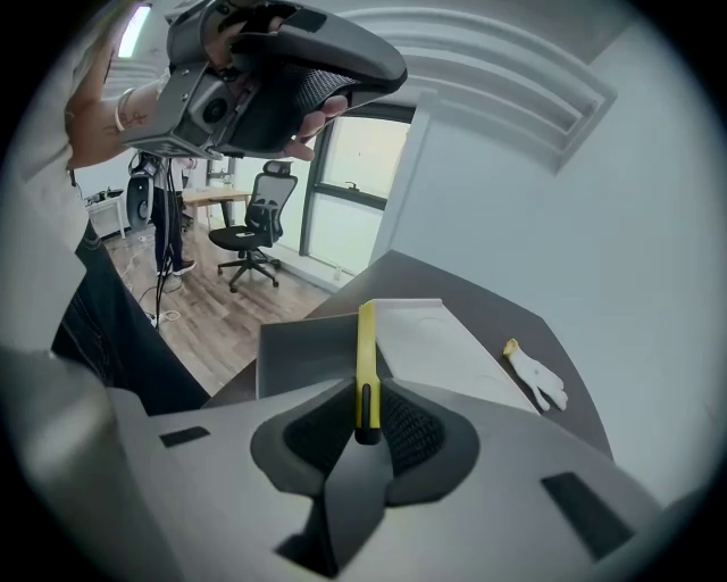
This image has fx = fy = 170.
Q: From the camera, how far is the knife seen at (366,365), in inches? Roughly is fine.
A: about 4 inches
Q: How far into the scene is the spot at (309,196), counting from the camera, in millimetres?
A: about 1783 millimetres
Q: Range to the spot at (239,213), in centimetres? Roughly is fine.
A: about 228 centimetres
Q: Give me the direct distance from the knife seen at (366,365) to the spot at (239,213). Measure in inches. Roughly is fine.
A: about 130 inches
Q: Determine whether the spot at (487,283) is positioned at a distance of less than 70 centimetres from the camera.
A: no
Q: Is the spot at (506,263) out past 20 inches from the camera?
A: yes
